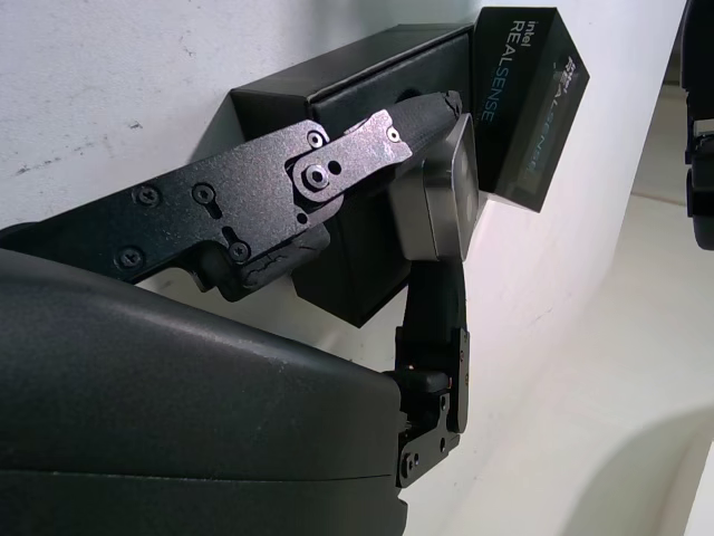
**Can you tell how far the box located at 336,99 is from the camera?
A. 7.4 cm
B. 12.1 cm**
B.

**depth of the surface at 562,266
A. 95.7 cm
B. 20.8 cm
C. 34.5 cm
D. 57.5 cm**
D.

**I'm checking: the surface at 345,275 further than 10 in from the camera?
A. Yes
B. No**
B.

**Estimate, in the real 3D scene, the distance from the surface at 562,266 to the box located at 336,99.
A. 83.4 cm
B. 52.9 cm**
B.

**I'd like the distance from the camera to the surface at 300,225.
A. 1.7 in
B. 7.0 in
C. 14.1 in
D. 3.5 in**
D.

